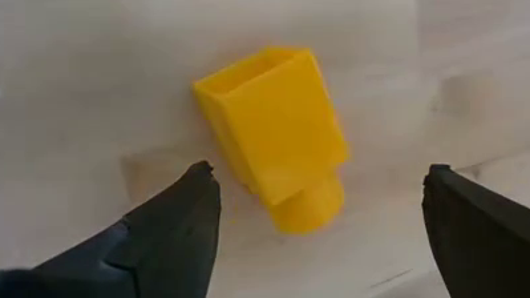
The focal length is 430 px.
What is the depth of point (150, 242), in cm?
6.6
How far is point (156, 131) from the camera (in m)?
0.14
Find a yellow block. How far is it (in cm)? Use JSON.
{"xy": [263, 99], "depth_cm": 11.8}
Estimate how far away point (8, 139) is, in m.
0.12
